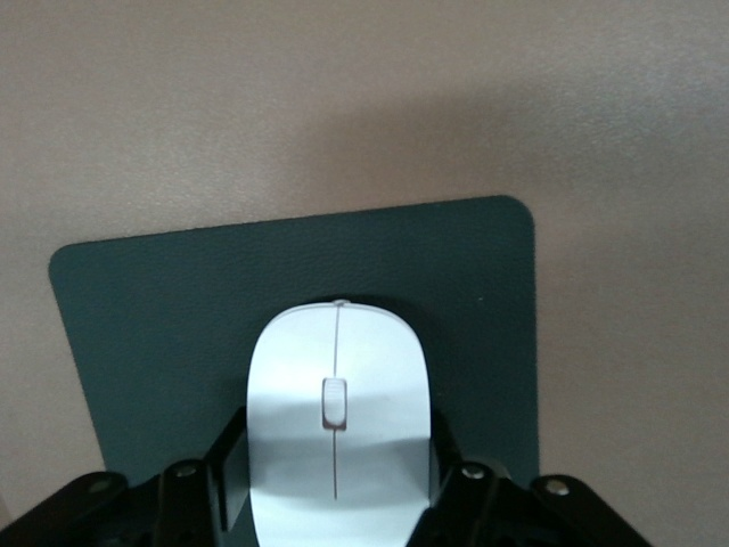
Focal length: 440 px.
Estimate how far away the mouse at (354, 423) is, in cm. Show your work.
Actual span ~ 5.5 cm
Edges: (247, 423), (429, 423)
Span in pixels = 429 - 247 = 182 px
Distance from the camera = focal length * actual span / span in pixels = 440 * 5.5 / 182 = 13.3 cm
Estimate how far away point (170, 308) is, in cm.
15.2
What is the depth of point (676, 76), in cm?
12.9
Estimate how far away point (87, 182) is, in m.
0.143
